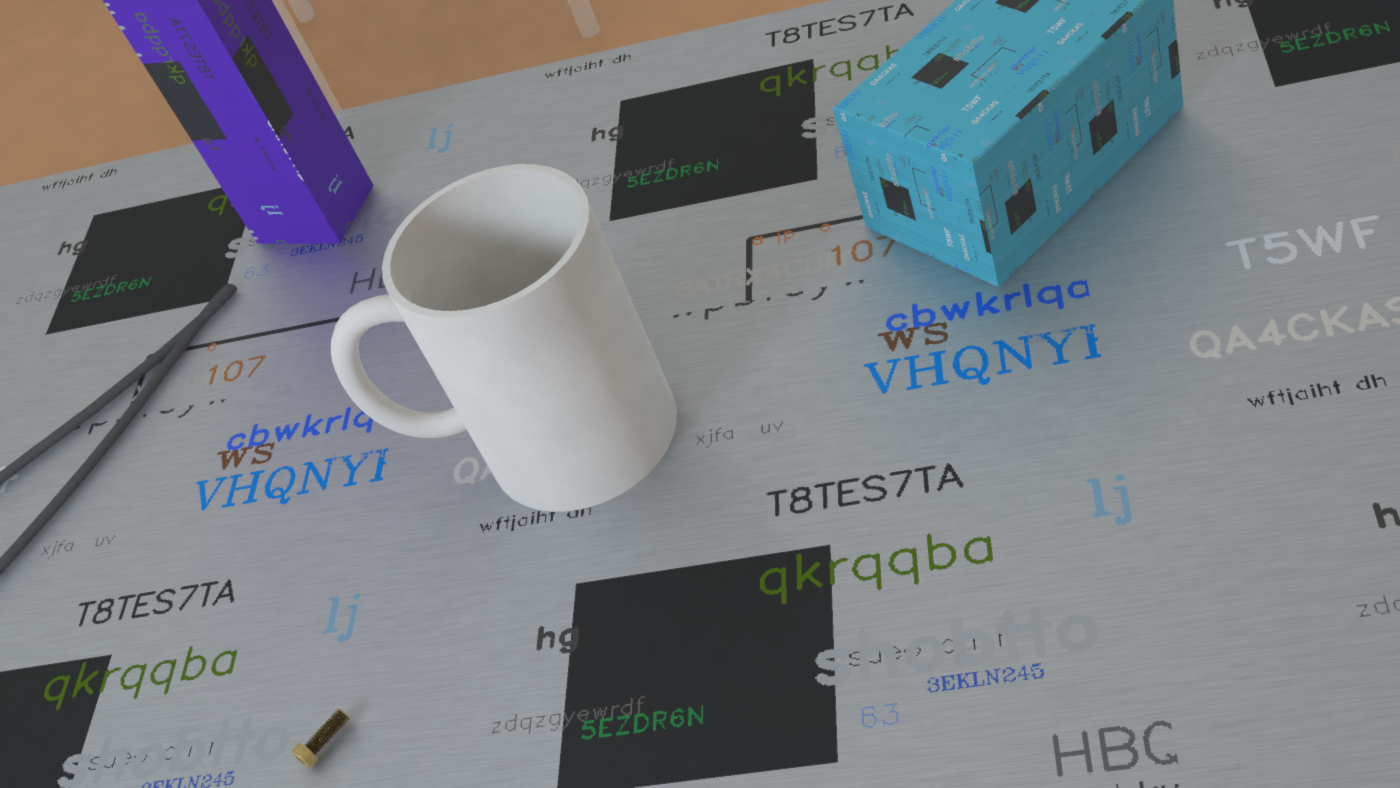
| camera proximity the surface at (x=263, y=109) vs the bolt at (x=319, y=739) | the bolt at (x=319, y=739) |
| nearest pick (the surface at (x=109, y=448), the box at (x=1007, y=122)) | the box at (x=1007, y=122) |
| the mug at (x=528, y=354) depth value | 57.7 cm |
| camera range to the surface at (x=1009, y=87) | 62.9 cm |
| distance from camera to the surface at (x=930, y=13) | 78.2 cm |
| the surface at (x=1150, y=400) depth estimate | 59.4 cm |
